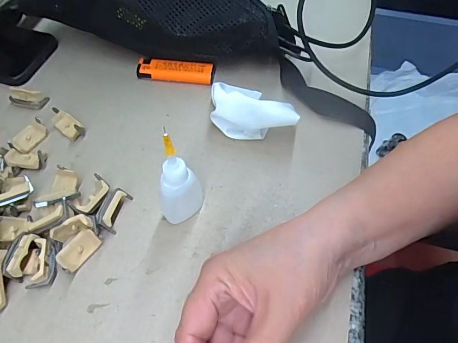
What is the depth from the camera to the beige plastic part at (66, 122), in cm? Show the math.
Edge pixels: (51, 108), (84, 133)
Physical span across the view ≈ 4.0 cm
Apparent span = √((84 − 51)² + (133 − 108)²) = 41 px
Focal length ≈ 380 px
Depth = focal length × physical span ÷ apparent span = 380 × 4.0 ÷ 41 = 37.1 cm
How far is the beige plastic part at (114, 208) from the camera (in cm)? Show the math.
Edge pixels: (123, 190), (103, 228)
Physical span across the view ≈ 3.5 cm
Apparent span = √((123 − 103)² + (228 − 190)²) = 43 px
Depth = focal length × physical span ÷ apparent span = 380 × 3.5 ÷ 43 = 30.9 cm
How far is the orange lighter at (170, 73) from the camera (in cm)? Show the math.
Edge pixels: (136, 68), (213, 74)
Physical span across the view ≈ 8.3 cm
Apparent span = √((213 − 136)² + (74 − 68)²) = 77 px
Depth = focal length × physical span ÷ apparent span = 380 × 8.3 ÷ 77 = 41.0 cm
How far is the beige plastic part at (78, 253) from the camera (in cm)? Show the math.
Edge pixels: (94, 233), (61, 268)
Physical span across the view ≈ 3.6 cm
Apparent span = √((94 − 61)² + (268 − 233)²) = 48 px
Depth = focal length × physical span ÷ apparent span = 380 × 3.6 ÷ 48 = 28.5 cm
